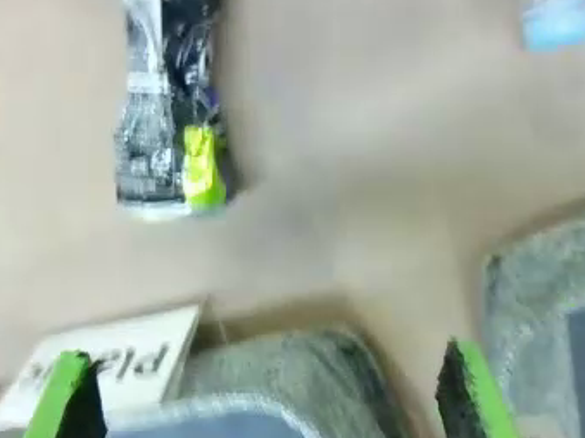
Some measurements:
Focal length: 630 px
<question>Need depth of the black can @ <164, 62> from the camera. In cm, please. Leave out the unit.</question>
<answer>25.5</answer>
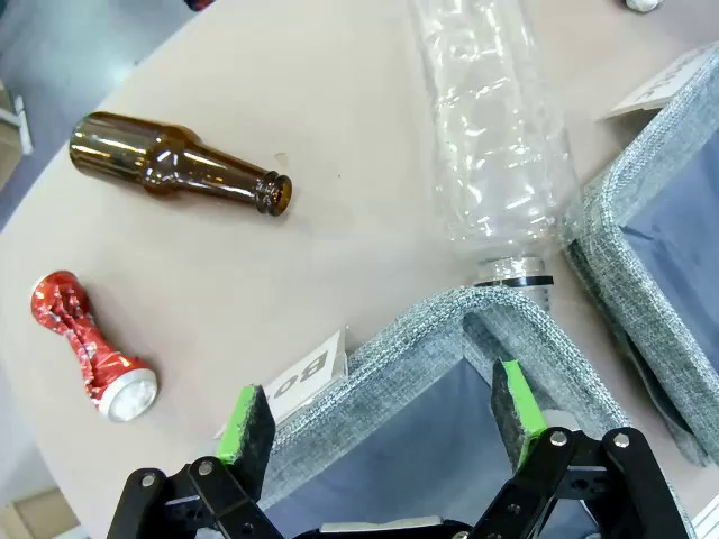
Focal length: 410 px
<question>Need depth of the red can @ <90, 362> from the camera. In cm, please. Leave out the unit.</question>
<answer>23.9</answer>
